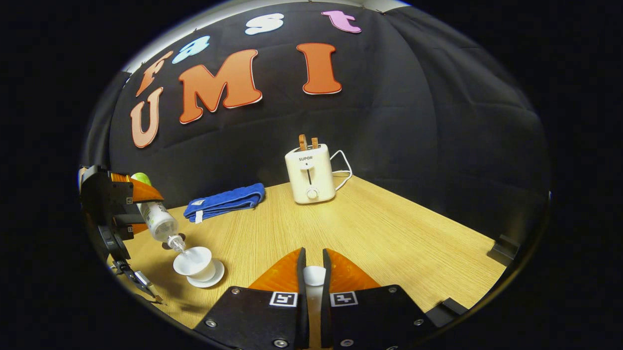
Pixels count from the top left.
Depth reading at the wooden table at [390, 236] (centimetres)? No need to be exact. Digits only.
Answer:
25
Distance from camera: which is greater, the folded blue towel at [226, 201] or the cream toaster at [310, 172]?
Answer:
folded blue towel
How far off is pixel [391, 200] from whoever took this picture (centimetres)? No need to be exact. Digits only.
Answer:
38
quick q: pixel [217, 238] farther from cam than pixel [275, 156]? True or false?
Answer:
False
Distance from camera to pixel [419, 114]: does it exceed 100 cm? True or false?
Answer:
False
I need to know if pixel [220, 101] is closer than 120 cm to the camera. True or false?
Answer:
True
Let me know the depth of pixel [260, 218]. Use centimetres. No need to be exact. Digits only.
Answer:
43
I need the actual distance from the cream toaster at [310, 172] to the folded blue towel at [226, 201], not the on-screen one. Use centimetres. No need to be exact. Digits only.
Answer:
36
